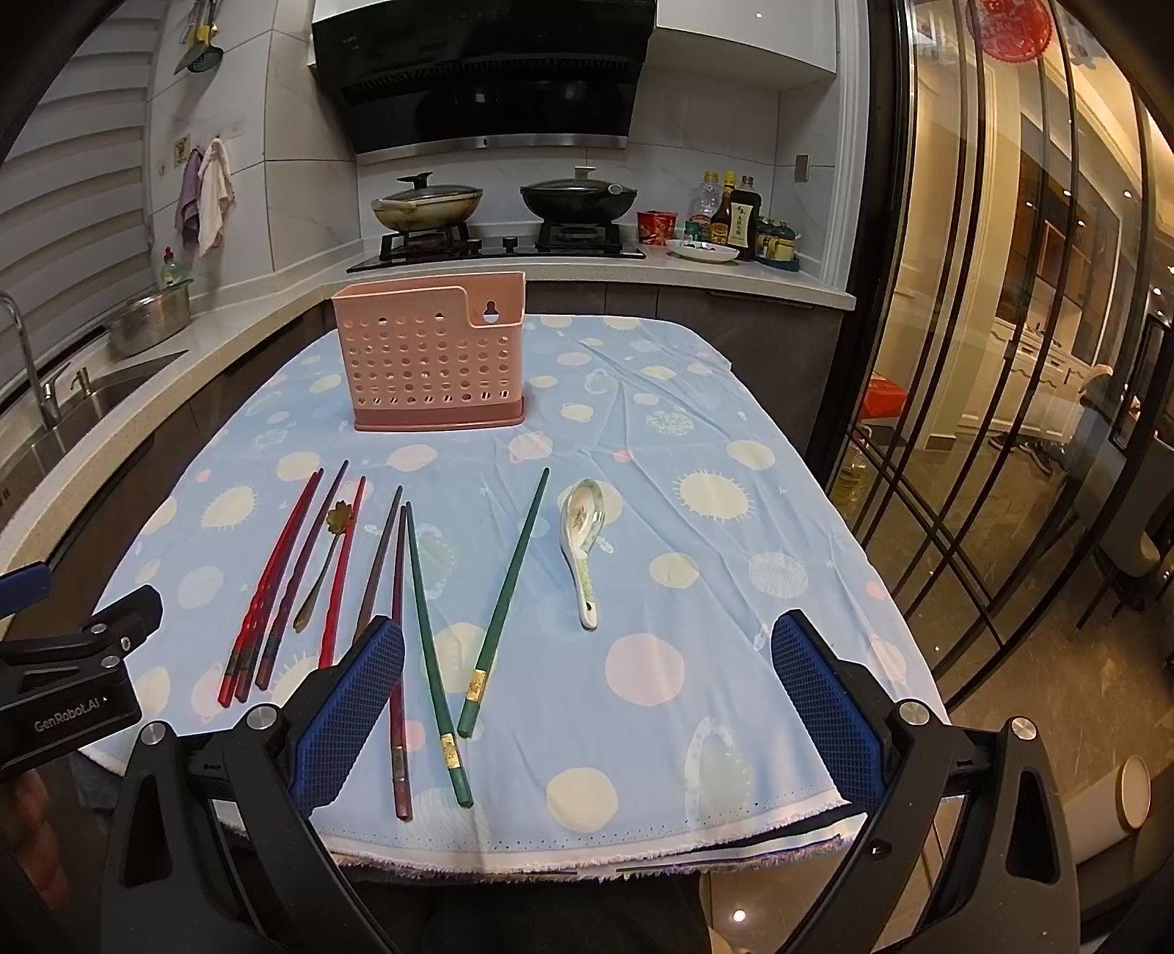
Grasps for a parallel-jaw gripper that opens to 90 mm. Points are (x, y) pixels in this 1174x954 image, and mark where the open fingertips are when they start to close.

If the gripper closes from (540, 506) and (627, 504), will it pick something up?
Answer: Yes

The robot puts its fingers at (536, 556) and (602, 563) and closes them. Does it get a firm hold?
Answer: Yes

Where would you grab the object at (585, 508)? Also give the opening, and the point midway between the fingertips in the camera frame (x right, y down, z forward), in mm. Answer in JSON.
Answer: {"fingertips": [[544, 545], [590, 549]], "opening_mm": 32, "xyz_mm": [-16, 37, 313]}

